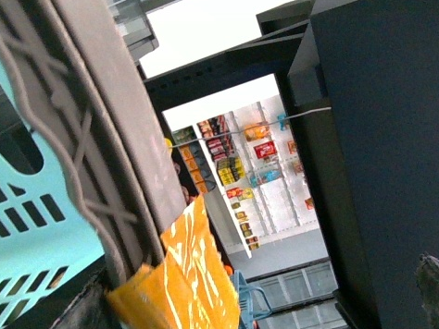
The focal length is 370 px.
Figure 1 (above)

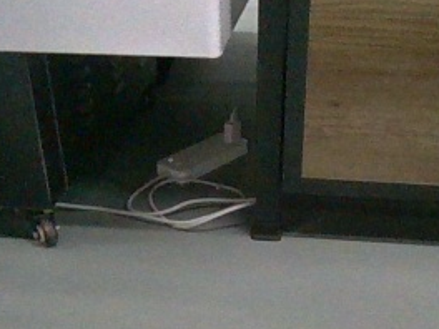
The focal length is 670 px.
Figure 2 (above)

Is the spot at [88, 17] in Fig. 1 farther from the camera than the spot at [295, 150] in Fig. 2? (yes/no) No.
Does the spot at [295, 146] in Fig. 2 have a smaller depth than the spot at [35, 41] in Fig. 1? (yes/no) No.
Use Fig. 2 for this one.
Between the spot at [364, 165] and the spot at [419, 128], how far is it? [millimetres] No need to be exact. 103
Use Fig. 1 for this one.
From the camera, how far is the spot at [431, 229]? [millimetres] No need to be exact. 361
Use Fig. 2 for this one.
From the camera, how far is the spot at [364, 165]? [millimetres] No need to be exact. 1063
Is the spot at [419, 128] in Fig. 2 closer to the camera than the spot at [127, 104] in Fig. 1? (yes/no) No.
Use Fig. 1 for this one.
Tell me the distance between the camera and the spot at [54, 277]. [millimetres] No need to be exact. 272
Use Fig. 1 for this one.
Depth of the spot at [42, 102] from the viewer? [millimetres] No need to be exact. 73
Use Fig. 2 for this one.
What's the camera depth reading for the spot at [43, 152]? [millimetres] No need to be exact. 1108
